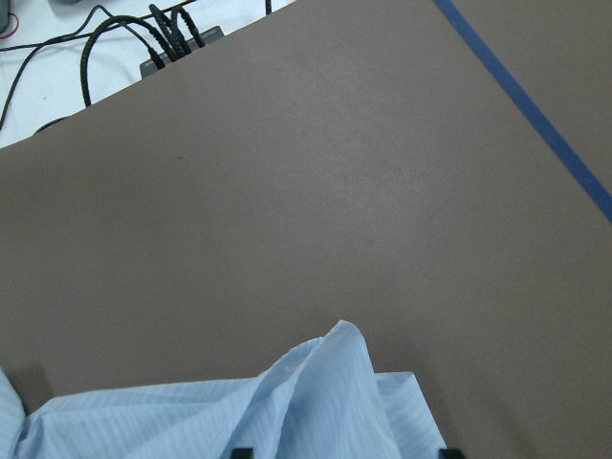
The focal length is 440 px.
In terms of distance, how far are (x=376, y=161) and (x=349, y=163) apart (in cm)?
1.7

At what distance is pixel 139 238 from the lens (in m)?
0.29

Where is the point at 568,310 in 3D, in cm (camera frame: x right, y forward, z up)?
(14.0, 23.6, -4.4)

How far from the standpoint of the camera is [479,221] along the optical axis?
26.0 cm

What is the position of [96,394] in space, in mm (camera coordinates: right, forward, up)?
(-125, 260, -98)

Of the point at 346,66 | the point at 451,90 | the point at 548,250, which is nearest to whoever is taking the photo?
the point at 548,250

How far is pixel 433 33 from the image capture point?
30.9 cm

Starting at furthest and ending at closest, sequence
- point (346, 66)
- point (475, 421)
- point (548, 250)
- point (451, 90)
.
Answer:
point (346, 66)
point (451, 90)
point (548, 250)
point (475, 421)

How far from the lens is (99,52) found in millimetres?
490

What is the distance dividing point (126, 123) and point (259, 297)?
170mm

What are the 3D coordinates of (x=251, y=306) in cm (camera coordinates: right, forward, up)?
(-3.3, 26.5, -4.7)

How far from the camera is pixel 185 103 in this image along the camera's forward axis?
1.067 feet

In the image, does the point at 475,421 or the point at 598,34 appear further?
the point at 598,34

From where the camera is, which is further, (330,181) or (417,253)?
(330,181)

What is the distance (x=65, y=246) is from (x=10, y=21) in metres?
0.41

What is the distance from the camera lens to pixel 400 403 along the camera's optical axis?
223 millimetres

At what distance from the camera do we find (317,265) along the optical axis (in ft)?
0.88

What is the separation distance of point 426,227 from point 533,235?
0.193ft

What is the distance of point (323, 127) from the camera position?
0.981 ft

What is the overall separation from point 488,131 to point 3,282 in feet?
1.10

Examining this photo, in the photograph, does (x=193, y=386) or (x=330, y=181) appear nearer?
(x=193, y=386)

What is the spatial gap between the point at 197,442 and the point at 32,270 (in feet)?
0.54

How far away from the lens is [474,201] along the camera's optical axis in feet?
0.87
